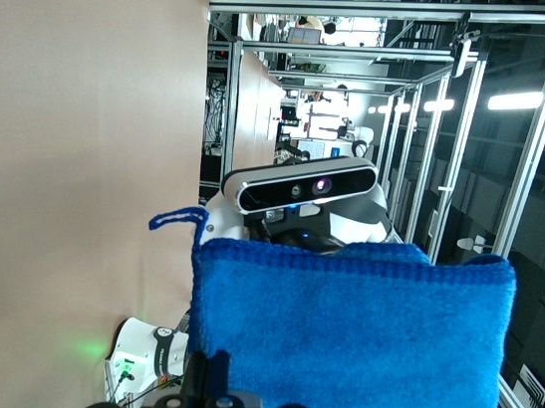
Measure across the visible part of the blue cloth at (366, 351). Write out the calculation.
Physical span: about 12.9 cm
Endpoints: (191, 326), (498, 371)
Span in pixels = sqrt((498 - 191)^2 + (371 - 326)^2) = 310 px
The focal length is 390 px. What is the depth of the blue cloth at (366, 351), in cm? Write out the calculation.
Distance = focal length * physical span / span in pixels = 390 * 12.9 / 310 = 16.2 cm
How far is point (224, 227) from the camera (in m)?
0.236
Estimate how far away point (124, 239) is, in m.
0.985
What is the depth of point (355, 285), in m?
0.158
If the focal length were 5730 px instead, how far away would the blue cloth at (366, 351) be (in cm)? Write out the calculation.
Distance = focal length * physical span / span in pixels = 5730 * 12.9 / 310 = 238.4 cm
